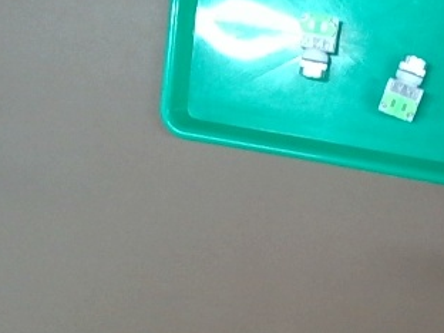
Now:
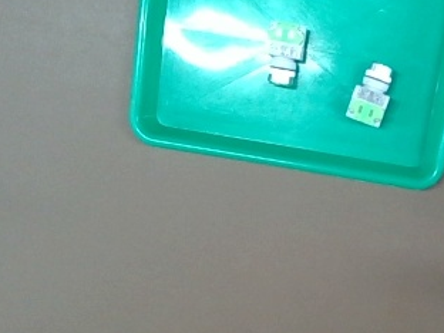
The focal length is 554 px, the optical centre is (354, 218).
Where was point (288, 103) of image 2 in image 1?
[319, 96]
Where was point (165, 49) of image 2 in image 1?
[197, 39]
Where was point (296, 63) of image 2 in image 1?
[328, 55]
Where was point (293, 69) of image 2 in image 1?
[325, 61]
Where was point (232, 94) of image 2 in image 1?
[263, 86]
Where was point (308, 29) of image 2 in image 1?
[340, 20]
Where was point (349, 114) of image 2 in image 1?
[381, 108]
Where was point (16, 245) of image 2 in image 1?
[48, 235]
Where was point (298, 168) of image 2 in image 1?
[328, 162]
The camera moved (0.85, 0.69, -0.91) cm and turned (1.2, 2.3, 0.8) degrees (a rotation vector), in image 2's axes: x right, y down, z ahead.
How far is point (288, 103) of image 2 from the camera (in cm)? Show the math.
In image 1: (319, 96)
Lens distortion: small
Without the rotation = (319, 96) rotated by (-1.2, -2.3, -0.8) degrees = (295, 108)
Disparity in x = 295 − 288 = 7 px, too small to triangulate
Estimated depth ≈ 59.5 cm
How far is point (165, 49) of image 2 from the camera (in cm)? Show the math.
In image 1: (197, 39)
Lens distortion: small
Without the rotation = (197, 39) rotated by (-1.2, -2.3, -0.8) degrees = (171, 52)
Disparity in x = 171 − 165 = 6 px, too small to triangulate
Estimated depth ≈ 58.5 cm
